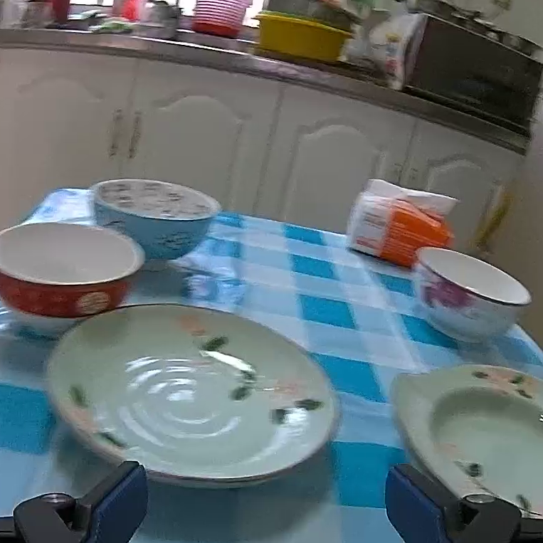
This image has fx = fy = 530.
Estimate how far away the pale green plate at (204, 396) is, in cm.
28.0
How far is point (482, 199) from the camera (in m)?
1.441
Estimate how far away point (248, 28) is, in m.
1.544
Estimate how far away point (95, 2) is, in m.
1.515
